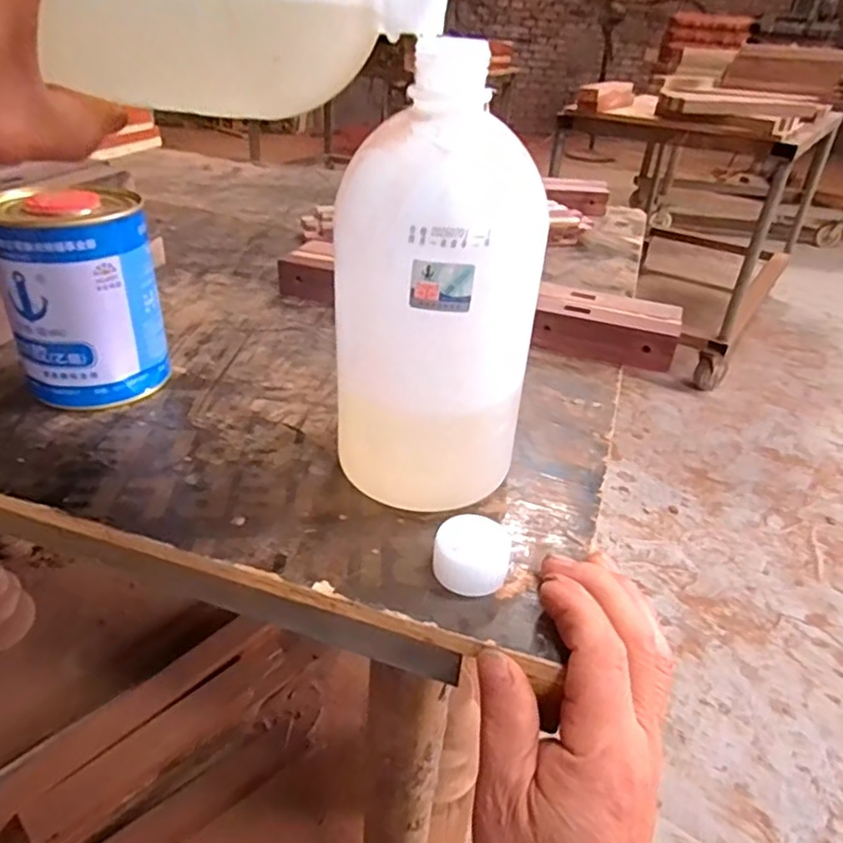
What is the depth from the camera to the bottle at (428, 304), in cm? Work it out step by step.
Edge pixels: (440, 35), (440, 511)
Actual size parallel to the image plane ~ 21.7 cm
Apparent size = 511 - 35 = 476 px
Focal length ~ 640 px
Depth = focal length * actual size / apparent size = 640 * 21.7 / 476 = 29.2 cm
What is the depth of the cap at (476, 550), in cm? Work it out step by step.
Edge pixels: (471, 513), (471, 597)
Actual size parallel to the image plane ~ 3.7 cm
Apparent size = 597 - 513 = 84 px
Depth = focal length * actual size / apparent size = 640 * 3.7 / 84 = 28.2 cm
